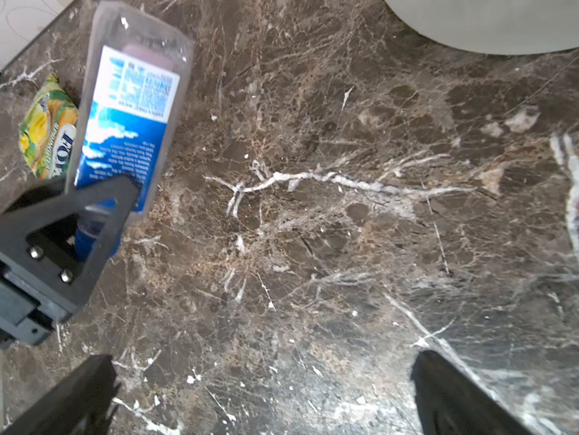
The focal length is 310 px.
The bottle near (139, 59) would end up on which side, left or right, if the picture were turned through 360°?
Answer:
left
If x were measured rightward from the left edge, which of the bottle near (139, 59) and the image centre would have the higher x, the object or the centre?
Answer:
the centre
